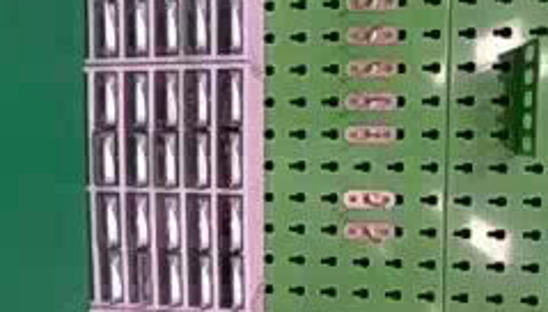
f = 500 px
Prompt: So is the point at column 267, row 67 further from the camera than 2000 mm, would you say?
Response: No

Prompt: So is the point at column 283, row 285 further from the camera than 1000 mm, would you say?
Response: No

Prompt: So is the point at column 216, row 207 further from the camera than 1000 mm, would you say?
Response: No

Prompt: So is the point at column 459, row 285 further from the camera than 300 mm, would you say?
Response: Yes

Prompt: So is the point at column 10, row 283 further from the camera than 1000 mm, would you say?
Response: No

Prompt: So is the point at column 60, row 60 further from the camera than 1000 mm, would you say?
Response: No

